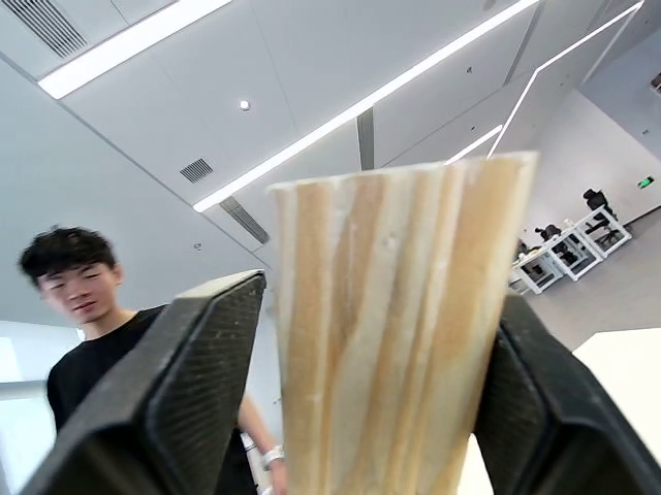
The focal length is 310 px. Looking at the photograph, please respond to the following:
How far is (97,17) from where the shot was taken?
1.448 m

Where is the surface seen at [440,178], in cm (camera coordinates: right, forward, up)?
(1.9, 6.3, 1.7)

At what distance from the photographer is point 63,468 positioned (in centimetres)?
4.3

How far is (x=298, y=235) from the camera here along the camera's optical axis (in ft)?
0.228

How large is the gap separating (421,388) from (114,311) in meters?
1.101

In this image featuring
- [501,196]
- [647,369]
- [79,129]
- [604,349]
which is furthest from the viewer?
[79,129]

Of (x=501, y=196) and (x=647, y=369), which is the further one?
(x=647, y=369)

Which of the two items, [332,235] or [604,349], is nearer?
[332,235]

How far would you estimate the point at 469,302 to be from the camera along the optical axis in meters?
0.065

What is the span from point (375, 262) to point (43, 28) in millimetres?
2169

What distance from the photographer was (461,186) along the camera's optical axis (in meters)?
0.063

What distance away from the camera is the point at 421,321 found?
0.067 meters

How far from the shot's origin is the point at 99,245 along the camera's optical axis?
0.894 m

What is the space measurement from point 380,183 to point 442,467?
6.7 cm

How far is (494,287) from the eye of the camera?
2.55 inches

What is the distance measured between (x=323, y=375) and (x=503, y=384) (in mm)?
38

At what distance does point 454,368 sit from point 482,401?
0.011 m

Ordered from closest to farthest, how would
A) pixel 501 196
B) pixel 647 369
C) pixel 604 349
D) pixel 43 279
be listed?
pixel 501 196
pixel 647 369
pixel 604 349
pixel 43 279

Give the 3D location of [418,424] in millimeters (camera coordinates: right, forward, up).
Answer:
(17, 71, -37)

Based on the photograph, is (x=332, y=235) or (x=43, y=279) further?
(x=43, y=279)

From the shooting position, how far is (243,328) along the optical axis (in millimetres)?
85

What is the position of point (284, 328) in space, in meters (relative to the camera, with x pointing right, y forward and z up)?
(-0.014, 0.074, -0.016)

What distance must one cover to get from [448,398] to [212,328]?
0.055 m
